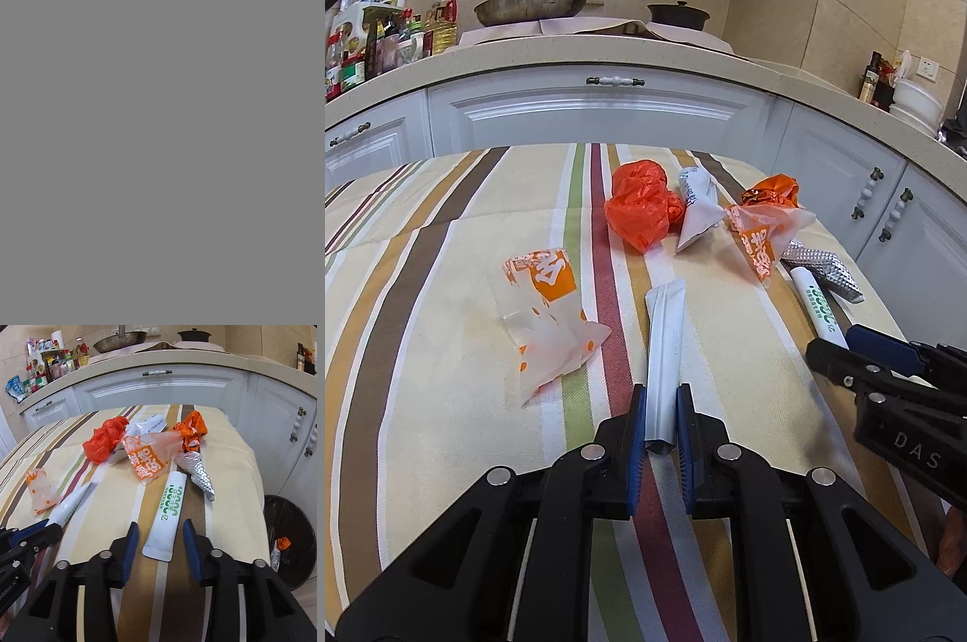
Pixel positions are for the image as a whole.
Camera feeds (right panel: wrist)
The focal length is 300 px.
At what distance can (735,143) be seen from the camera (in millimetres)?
666

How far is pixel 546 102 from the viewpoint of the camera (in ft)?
1.55

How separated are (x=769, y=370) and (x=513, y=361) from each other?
0.418ft

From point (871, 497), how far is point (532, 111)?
0.72 metres

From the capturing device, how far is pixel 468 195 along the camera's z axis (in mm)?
240

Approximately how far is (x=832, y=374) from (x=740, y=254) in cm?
11.7

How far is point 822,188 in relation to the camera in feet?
1.79

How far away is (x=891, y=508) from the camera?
94 millimetres

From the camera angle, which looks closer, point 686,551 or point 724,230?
point 686,551

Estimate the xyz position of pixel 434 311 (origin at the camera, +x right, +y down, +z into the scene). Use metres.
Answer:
(-0.124, -0.005, 0.147)

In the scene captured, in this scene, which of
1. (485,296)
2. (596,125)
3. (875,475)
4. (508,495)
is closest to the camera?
(508,495)

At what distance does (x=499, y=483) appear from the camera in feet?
0.21

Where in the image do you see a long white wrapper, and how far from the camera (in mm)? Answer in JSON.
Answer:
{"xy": [665, 341], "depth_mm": 140}

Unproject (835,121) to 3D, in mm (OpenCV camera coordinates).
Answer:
(391, -420, 443)

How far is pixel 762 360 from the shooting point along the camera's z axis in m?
0.15

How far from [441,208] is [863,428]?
1.101ft

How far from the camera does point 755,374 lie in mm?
145

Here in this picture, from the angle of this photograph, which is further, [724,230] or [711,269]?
[724,230]
